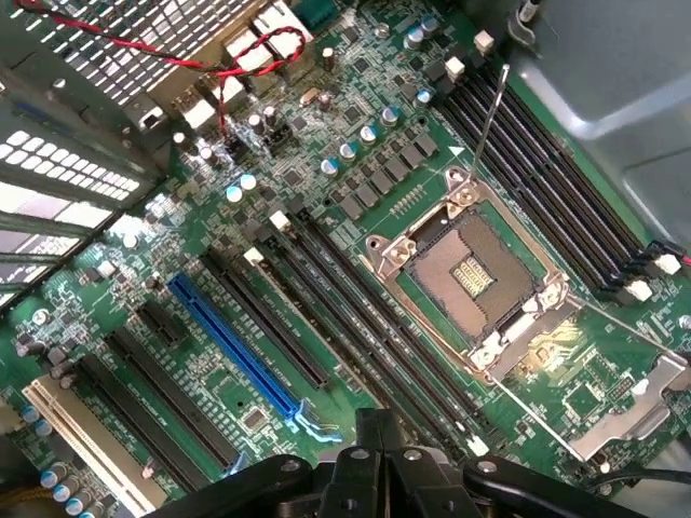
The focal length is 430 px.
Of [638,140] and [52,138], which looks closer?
[52,138]

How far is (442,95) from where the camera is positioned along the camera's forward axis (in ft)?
0.69

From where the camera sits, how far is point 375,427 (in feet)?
0.42

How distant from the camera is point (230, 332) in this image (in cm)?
21.0

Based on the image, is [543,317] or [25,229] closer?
[25,229]

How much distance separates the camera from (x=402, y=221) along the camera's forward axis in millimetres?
225

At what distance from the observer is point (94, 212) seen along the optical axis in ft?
0.65

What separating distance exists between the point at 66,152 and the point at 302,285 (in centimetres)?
11.6

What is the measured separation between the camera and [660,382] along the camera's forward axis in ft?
0.57

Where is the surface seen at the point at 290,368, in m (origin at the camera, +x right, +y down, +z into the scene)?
(-0.028, 0.055, 0.222)

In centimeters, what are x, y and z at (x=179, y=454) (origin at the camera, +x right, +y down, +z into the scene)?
(-8.4, 9.8, 21.5)

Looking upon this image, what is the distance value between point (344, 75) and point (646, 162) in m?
0.16

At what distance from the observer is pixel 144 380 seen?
21.0 centimetres

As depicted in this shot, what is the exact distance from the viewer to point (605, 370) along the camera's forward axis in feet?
0.76

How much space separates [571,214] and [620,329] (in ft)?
0.23

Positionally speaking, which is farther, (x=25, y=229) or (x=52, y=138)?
(x=25, y=229)

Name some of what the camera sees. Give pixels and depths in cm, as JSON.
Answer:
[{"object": "open processor socket", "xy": [469, 271], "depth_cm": 22.7}]
